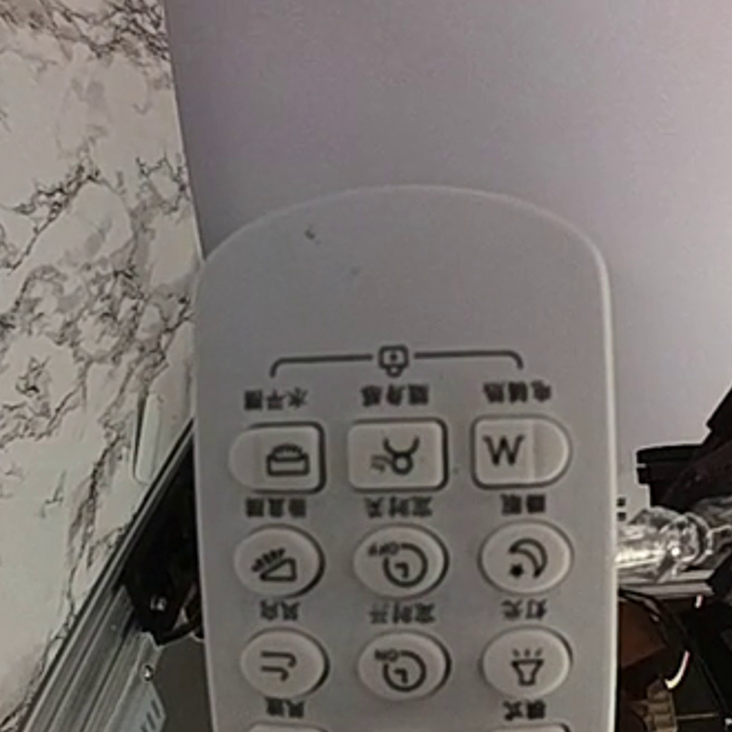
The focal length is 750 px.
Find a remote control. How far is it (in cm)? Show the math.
Location: (404, 375)
Opposite edges: (200, 564), (611, 564)
Apparent size = 611 − 200 = 411 px
Physical size ≈ 4.4 cm
Distance from the camera = focal length × physical size ÷ apparent size = 750 × 4.4 ÷ 411 = 8.0 cm
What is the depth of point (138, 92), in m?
0.47
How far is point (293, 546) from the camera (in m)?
0.08
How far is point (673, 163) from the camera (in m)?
0.58
